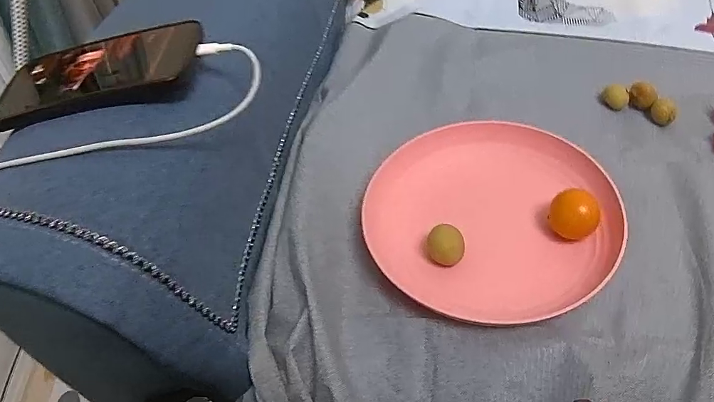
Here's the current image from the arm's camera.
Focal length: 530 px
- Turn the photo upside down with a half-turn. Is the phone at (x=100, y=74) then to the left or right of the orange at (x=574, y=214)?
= right
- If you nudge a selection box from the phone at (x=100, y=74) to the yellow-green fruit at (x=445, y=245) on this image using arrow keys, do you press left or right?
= right
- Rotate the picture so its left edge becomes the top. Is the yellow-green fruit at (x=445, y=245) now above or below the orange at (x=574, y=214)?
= above
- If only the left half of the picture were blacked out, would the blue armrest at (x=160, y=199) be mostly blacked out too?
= yes
